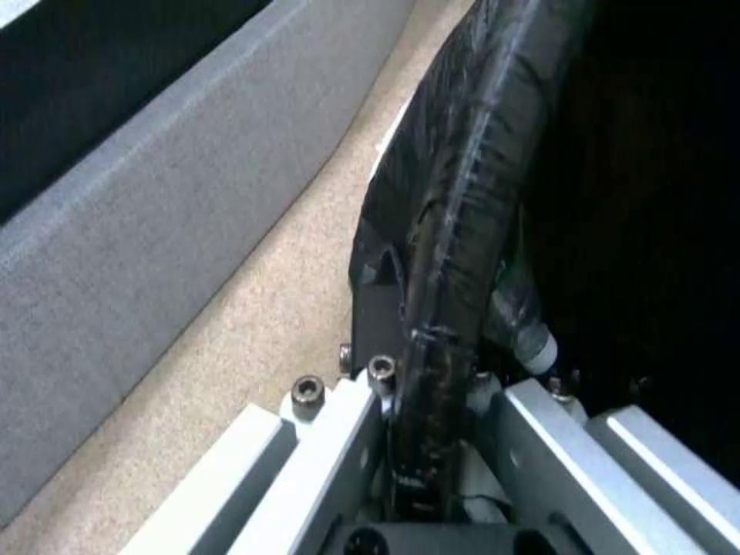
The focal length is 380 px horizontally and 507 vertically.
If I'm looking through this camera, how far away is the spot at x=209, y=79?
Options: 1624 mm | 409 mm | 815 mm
409 mm
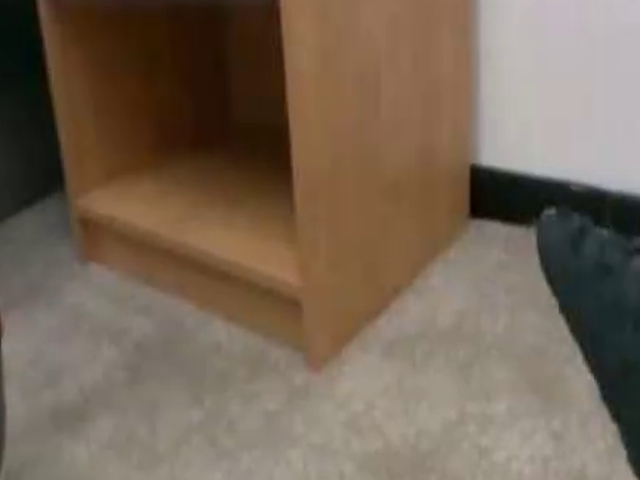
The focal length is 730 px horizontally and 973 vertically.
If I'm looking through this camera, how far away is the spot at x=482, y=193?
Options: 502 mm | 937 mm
937 mm
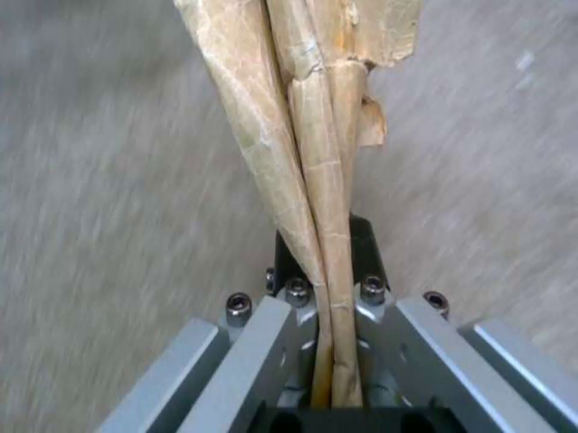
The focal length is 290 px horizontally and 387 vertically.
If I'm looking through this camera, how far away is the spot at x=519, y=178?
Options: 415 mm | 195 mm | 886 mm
195 mm
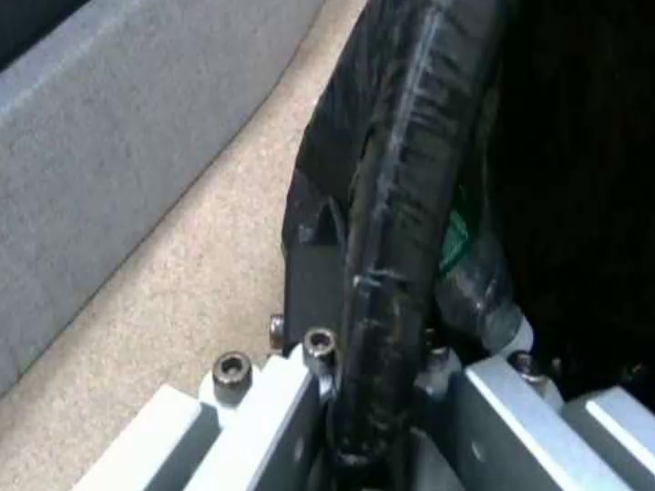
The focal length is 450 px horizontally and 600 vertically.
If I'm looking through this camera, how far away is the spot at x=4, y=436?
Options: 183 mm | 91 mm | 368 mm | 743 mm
368 mm
